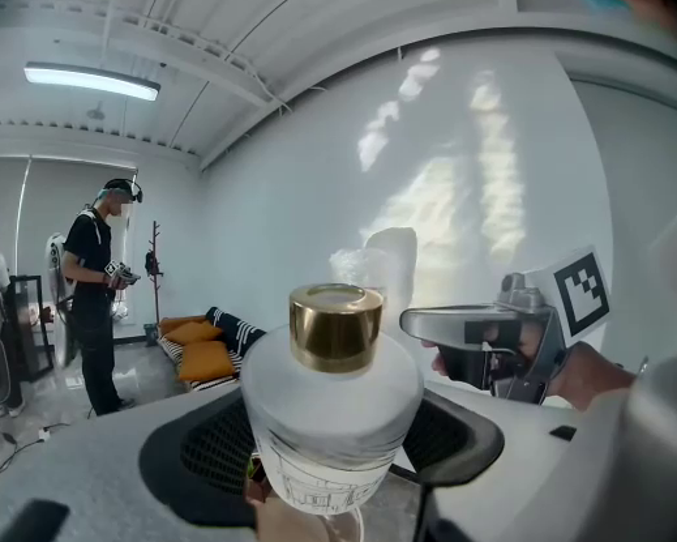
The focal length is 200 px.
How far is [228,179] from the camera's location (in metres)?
2.213

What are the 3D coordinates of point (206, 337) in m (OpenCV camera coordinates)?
(-1.320, 0.657, 1.661)

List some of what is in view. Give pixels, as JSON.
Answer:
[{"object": "gold cap", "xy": [337, 327]}, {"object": "small container", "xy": [334, 405]}]

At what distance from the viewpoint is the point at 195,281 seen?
8.644ft

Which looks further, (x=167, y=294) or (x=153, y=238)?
(x=167, y=294)

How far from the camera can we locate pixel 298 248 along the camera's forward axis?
1.434 m

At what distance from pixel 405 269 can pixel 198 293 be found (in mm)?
2970

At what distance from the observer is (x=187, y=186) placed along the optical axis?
2.474 m

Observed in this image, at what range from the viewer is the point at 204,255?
2545 millimetres

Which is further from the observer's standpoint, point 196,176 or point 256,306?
point 196,176

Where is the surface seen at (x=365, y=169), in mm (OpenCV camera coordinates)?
(170, -620, 1136)

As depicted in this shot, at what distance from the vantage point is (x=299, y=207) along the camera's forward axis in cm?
144.8

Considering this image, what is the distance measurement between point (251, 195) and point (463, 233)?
189.2cm

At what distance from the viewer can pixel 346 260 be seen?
83.7cm

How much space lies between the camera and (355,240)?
3.807ft

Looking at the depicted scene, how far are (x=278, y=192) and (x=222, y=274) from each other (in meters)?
1.263

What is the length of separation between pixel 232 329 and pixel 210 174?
2529mm

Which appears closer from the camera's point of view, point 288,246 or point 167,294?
point 288,246
